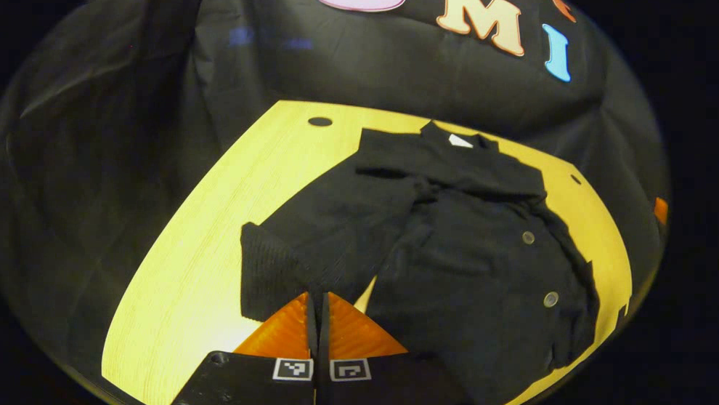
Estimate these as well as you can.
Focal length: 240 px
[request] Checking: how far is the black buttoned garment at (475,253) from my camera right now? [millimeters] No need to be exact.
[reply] 230
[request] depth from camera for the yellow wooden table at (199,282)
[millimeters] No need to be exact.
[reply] 158
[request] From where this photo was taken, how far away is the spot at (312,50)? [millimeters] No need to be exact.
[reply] 508
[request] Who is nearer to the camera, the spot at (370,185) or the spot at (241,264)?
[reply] spot at (241,264)
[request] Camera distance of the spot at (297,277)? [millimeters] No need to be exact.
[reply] 173
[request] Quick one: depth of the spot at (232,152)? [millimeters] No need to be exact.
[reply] 318
